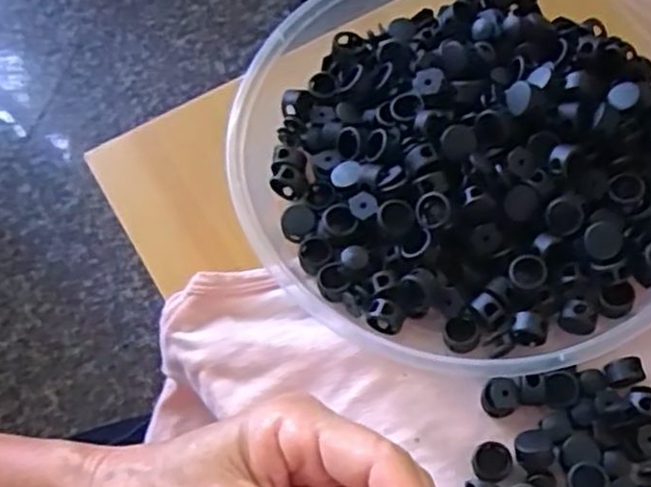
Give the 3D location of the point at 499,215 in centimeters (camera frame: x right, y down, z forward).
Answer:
(8.1, -1.3, 32.5)

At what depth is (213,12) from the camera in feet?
3.78

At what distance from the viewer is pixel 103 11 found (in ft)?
3.86

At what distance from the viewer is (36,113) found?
1.10m

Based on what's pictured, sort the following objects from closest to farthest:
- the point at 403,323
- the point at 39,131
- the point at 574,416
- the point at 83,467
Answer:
the point at 83,467, the point at 574,416, the point at 403,323, the point at 39,131

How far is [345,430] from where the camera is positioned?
23.2 centimetres

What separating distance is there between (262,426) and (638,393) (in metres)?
0.16

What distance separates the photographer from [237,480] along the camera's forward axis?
0.777ft

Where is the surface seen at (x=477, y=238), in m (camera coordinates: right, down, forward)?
(0.071, -0.002, 0.323)

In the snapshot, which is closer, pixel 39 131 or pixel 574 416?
pixel 574 416

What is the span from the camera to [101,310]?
955mm

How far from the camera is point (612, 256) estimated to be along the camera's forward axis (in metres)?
0.31

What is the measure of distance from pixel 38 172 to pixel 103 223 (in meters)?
0.12

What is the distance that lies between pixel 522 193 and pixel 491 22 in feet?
0.33

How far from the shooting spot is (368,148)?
35.5cm

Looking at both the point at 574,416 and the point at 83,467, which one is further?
the point at 574,416

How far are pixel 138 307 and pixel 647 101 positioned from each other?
0.74 meters

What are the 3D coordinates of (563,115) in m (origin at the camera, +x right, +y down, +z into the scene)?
(0.113, -0.060, 0.329)

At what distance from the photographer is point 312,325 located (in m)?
0.34

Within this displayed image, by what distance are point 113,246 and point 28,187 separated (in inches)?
6.07

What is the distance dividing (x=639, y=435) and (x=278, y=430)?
15.6 cm

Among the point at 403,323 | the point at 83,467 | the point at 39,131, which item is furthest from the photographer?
the point at 39,131
